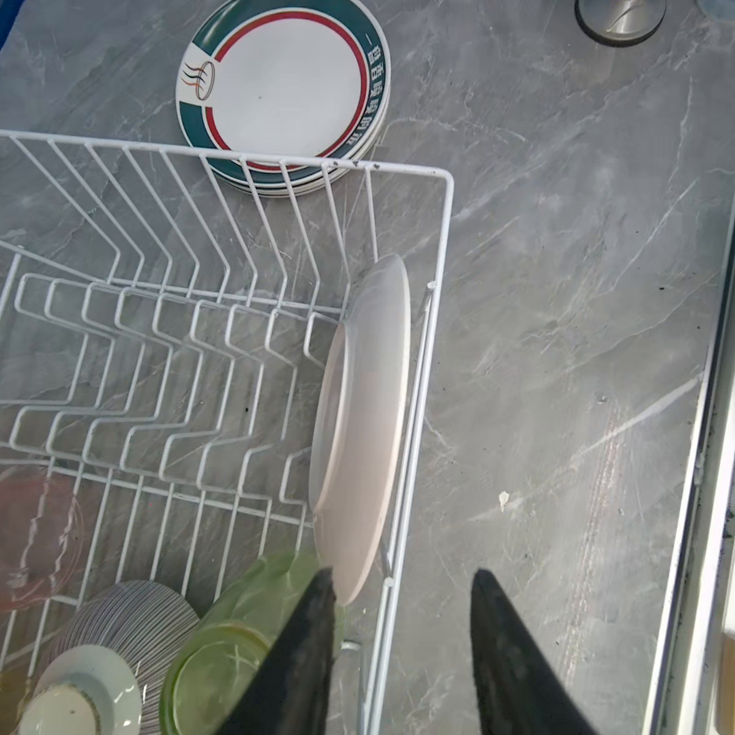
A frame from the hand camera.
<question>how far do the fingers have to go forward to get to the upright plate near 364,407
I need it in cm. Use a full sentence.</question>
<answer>The gripper's remaining advance to be level with the upright plate near 364,407 is 8.6 cm.</answer>
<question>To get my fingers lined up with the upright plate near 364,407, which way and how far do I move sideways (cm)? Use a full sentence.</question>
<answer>The lateral move that lines the hand up with the upright plate near 364,407 is 1.4 cm to the left.</answer>
